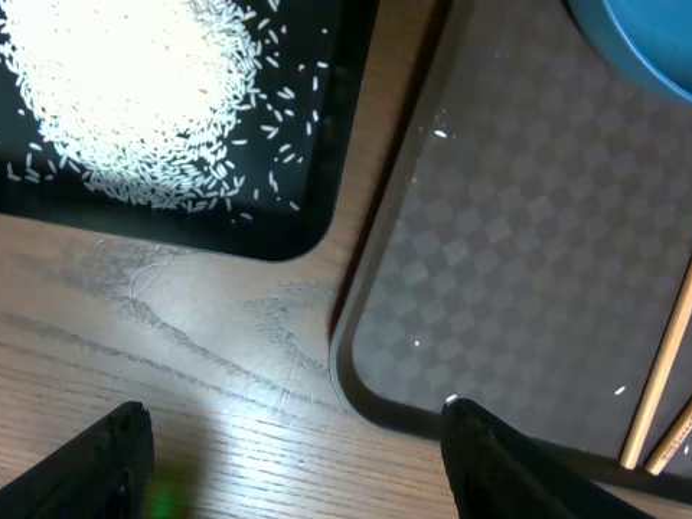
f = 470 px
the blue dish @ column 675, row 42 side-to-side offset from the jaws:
Right: 19.4cm
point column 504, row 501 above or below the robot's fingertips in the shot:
Below
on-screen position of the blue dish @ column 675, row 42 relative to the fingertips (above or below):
Above
